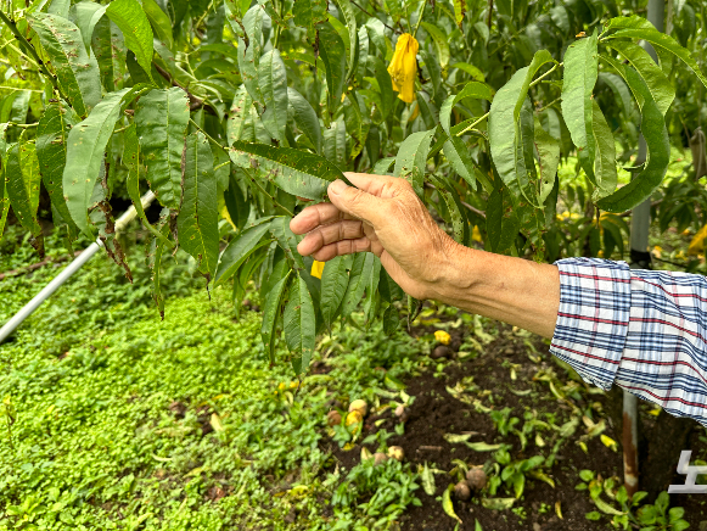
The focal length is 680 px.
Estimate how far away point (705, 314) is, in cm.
82.9
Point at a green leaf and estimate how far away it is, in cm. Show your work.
Position in the image: (511, 127)
Opposite edges: (512, 195), (536, 52)
Apparent span = sqrt((536 - 512)^2 + (195 - 52)^2) = 145 px
Physical span: about 13.5 cm
Depth = focal length * physical span / apparent span = 680 * 13.5 / 145 = 63.3 cm
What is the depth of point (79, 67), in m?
0.632
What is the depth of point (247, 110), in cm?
78.5
